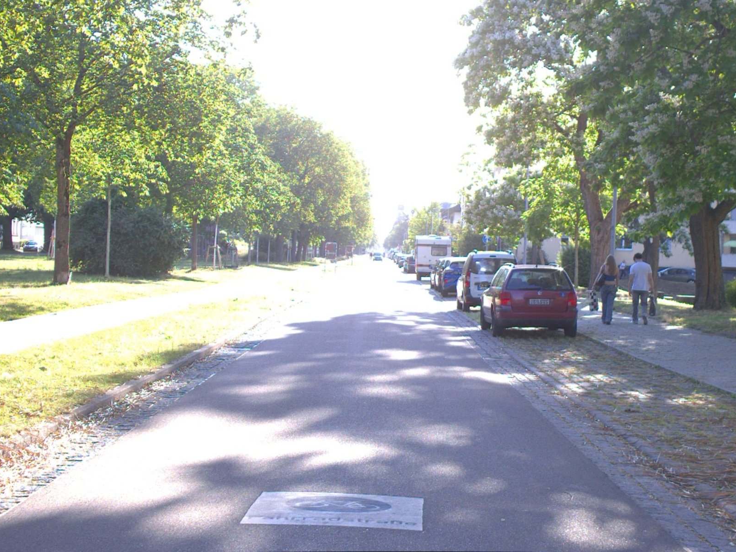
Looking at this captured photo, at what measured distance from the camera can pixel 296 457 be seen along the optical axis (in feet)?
38.2

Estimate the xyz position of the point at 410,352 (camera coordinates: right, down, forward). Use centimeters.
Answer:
(70, 126, 2607)

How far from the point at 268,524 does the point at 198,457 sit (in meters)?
2.97

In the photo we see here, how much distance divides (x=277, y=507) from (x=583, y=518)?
72.9 inches

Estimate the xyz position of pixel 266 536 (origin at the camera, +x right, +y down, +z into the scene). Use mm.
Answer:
(-529, 1351, 8240)

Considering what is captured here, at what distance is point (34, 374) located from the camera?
17.2m

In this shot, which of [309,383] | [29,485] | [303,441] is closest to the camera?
[29,485]

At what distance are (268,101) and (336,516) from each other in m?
64.5

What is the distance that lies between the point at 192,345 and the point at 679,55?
14622 mm

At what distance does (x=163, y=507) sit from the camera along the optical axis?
9171mm

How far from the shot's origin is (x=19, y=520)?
877cm

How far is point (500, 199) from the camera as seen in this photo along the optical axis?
7957 cm

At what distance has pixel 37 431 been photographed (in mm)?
12328

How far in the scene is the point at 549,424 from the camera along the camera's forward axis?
15.3 m

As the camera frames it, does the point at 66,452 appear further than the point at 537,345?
No

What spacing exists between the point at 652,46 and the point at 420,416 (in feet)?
47.3

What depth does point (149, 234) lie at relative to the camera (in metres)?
59.0

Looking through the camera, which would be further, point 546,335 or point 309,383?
point 546,335

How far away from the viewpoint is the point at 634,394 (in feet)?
61.9

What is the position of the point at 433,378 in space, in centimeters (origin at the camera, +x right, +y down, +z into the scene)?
(84, 131, 2035)

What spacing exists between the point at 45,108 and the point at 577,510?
101 ft

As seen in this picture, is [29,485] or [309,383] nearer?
[29,485]

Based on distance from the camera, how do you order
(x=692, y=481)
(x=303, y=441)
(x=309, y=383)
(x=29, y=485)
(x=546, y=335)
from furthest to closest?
(x=546, y=335), (x=309, y=383), (x=303, y=441), (x=692, y=481), (x=29, y=485)
